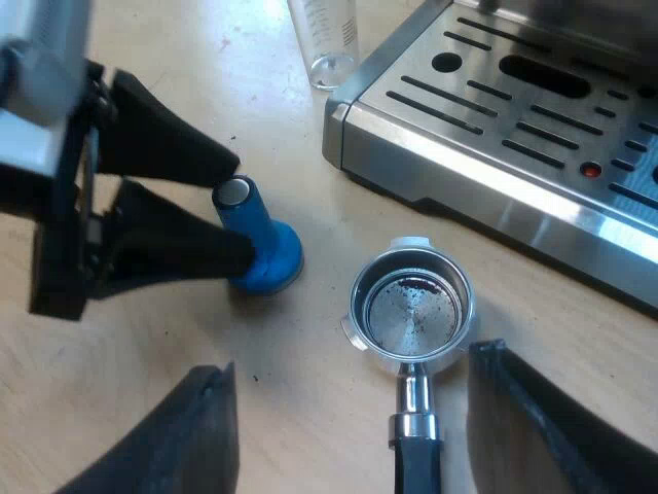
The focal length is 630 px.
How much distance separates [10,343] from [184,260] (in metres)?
0.168

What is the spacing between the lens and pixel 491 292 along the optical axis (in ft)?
1.189

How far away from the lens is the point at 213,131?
46.9cm

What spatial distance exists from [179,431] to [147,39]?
0.522 m

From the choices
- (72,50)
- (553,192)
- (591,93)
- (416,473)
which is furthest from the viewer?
(591,93)

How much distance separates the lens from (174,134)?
32.7 centimetres

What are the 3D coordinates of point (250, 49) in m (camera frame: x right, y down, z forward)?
(-0.072, -0.171, 0.517)

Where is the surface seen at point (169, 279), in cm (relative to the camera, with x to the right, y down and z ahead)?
(-7.9, 1.0, 29.5)

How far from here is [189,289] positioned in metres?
0.393

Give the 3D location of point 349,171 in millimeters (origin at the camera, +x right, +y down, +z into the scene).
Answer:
(7, -56, 407)

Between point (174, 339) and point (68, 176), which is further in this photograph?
point (174, 339)

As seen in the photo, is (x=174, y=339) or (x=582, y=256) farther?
(x=174, y=339)

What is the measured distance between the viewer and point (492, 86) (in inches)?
14.77

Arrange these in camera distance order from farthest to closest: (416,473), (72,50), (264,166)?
1. (264,166)
2. (416,473)
3. (72,50)

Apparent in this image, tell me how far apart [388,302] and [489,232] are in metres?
0.107

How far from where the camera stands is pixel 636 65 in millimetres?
368

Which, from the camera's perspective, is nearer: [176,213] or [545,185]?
[176,213]

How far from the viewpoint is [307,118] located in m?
0.463

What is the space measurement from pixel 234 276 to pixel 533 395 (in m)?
0.234

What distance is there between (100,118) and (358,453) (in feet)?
0.683

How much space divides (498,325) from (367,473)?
0.355ft

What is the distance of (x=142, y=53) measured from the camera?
535 mm

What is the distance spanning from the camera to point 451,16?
41.6cm
